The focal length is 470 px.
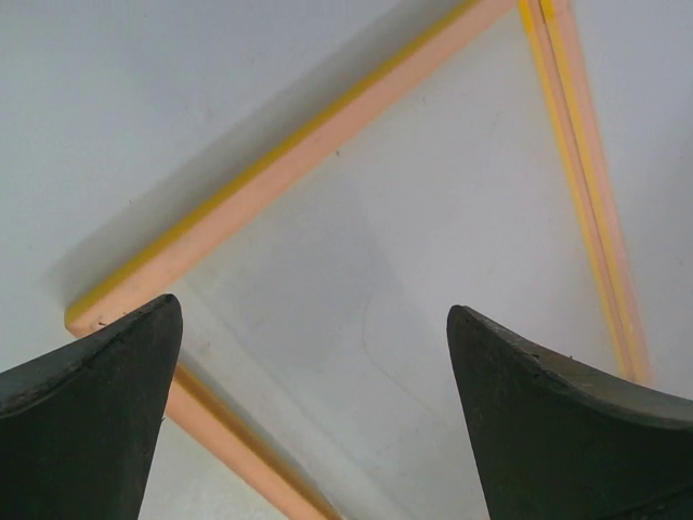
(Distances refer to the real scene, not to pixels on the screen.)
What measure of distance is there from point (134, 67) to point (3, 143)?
0.062 metres

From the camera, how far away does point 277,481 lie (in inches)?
11.48

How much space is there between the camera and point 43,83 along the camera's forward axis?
0.182 metres

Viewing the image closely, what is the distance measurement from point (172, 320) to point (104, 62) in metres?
0.123

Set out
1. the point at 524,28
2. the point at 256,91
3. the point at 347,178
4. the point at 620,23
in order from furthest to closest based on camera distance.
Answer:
the point at 620,23 > the point at 524,28 > the point at 347,178 > the point at 256,91

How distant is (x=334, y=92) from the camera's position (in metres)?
0.251

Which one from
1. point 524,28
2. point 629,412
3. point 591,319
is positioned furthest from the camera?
point 591,319

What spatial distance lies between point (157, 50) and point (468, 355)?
18.2 cm

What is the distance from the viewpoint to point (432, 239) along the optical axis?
12.44 inches

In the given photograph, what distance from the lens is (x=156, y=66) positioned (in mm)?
202

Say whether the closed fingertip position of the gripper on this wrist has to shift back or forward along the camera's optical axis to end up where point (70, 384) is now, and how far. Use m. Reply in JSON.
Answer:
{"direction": "back", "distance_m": 0.066}

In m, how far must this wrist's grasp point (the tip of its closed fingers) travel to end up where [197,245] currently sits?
0.101

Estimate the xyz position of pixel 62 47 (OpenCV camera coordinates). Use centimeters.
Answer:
(-11.7, -8.7, 18.2)

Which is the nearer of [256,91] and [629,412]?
[629,412]

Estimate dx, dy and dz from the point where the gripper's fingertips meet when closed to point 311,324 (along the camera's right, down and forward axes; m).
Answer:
(-0.010, 0.021, 0.134)

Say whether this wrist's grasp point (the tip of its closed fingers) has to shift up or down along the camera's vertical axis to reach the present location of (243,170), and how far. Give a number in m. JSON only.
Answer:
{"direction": "up", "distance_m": 0.064}

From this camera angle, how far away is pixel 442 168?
304mm

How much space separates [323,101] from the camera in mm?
249

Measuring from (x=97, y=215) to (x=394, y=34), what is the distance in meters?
0.184

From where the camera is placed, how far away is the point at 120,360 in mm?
104

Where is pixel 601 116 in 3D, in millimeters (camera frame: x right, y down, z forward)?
(197, -111, 372)

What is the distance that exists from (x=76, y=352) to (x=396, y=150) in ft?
0.728

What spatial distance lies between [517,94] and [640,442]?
0.983 ft

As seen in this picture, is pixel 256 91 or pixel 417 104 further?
pixel 417 104

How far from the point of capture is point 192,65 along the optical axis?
0.689ft

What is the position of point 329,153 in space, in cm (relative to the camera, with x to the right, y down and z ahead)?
(-1.0, -5.9, 25.6)

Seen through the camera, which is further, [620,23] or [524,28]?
[620,23]
